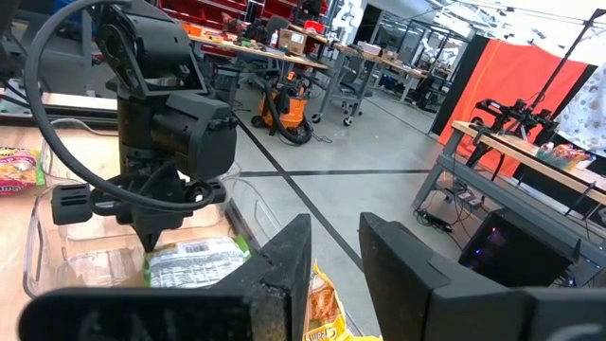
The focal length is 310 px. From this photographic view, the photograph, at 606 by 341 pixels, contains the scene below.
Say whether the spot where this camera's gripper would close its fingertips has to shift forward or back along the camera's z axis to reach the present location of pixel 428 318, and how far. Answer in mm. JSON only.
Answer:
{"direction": "back", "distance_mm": 51}

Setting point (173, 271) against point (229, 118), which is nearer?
point (229, 118)

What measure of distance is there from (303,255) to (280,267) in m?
0.012

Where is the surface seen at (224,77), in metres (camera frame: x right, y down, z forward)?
(-0.774, -0.935, 2.975)

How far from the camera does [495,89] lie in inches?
150.03

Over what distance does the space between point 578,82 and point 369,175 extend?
105.94 inches

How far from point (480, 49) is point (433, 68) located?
50.74 inches

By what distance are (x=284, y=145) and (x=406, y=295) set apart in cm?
300.8

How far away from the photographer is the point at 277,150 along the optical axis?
9.511ft

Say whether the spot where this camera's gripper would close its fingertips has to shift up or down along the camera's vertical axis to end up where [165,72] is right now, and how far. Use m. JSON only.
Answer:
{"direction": "up", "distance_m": 0.118}

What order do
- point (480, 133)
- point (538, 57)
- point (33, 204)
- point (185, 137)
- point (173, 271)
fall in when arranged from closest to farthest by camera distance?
point (185, 137) < point (173, 271) < point (33, 204) < point (480, 133) < point (538, 57)

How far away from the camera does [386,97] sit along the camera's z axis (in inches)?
259.92

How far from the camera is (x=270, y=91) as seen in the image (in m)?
3.034

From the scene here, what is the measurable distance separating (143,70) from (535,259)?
221.7 centimetres

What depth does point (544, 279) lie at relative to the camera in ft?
5.760

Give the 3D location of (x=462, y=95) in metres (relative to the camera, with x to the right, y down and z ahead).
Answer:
(2.223, -1.090, 4.251)

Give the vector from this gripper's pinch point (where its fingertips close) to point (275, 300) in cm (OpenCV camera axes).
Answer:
(-1.5, 0.1, -6.2)

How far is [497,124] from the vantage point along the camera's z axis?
7.930 ft

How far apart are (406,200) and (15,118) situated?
2732 millimetres

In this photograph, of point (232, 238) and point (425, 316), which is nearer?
point (425, 316)

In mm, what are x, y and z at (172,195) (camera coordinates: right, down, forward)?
(-143, 25, 331)

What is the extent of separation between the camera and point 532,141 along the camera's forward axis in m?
2.941

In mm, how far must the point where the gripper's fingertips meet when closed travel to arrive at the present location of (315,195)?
2301

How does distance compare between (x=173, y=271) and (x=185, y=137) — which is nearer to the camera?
(x=185, y=137)

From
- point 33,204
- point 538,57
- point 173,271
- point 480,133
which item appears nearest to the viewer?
point 173,271

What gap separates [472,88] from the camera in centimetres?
407.7

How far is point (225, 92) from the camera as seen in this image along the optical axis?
309.1cm
